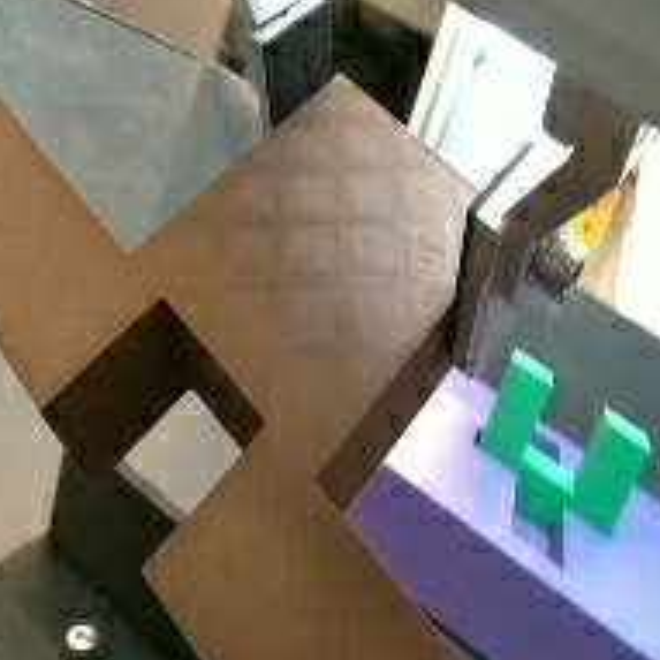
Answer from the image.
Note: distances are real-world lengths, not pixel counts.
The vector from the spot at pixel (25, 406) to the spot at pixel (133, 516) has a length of 132 mm.
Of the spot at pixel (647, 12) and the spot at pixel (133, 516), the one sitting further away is the spot at pixel (133, 516).
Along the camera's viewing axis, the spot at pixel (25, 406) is 310 mm out.
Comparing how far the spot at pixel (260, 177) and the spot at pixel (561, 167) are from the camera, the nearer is the spot at pixel (561, 167).
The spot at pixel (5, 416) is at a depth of 297 mm.
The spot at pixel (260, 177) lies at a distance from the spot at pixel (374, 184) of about 42 mm.
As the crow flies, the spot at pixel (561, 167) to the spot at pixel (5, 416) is 292 mm.
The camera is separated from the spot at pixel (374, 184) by 200 mm.
